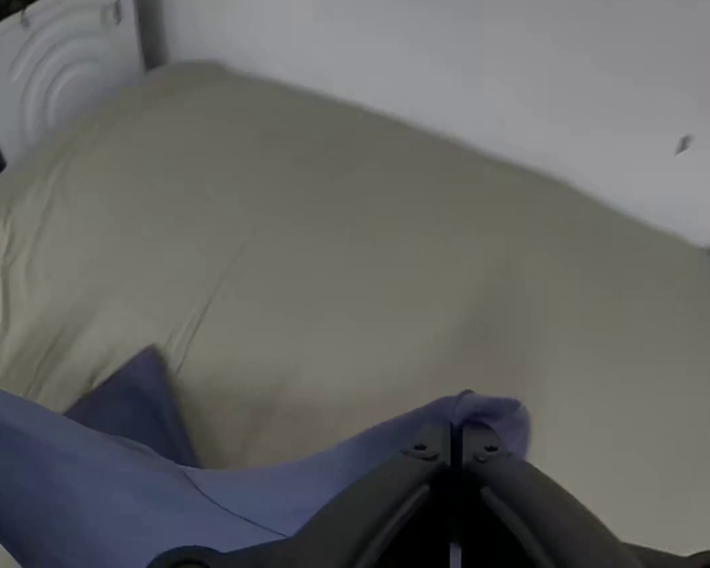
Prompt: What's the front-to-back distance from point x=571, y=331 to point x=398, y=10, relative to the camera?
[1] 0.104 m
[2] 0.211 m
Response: [2]

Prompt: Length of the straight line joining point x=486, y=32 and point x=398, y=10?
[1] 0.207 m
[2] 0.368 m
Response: [1]

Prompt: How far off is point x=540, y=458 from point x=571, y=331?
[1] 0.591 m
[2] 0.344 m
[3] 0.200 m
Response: [3]

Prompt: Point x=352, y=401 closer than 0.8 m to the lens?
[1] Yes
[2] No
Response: [1]

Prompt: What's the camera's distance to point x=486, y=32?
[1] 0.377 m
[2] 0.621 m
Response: [2]

